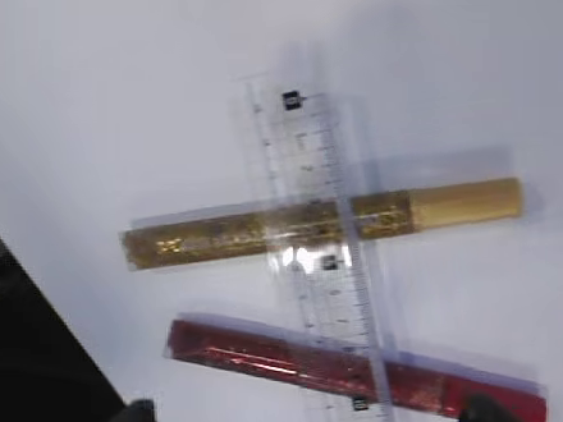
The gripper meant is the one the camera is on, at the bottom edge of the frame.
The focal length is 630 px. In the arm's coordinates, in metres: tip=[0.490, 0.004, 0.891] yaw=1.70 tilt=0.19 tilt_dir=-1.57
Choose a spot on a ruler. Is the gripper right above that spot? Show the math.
Ruler: pixel (332, 308)
Spot straight below the gripper: (349, 261)
Offset right in the picture ≈ -0.005 m
Offset up in the picture ≈ -0.018 m
Picture right, in the arm's axes = (cos(yaw), sin(yaw)) = (cos(1.70), sin(1.70)) = (-0.129, 0.992)
Picture up, in the arm's axes = (-sin(yaw), cos(yaw)) = (-0.992, -0.129)
Move = offset right × picture right + offset up × picture up = -0.005 × (-0.129, 0.992) + (-0.018) × (-0.992, -0.129) = (0.019, -0.003) m
New position = tip + move = (0.490, 0.004) + (0.019, -0.003) = (0.509, 0.001) m
Length of the move = √(0.019² + (-0.003)²) = 0.019 m
Lined up (within 0.02 m)? 0.019 < 0.02, so yes
